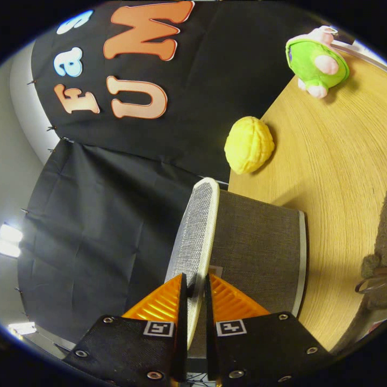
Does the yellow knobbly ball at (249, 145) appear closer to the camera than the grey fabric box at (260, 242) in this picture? nope
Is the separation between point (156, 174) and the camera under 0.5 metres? nope
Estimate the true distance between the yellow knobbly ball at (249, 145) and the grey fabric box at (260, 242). Around 29.0 centimetres, point to point.
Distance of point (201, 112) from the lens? About 69.6 centimetres from the camera.
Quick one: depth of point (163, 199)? 98.1 centimetres from the camera.
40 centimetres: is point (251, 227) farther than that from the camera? nope
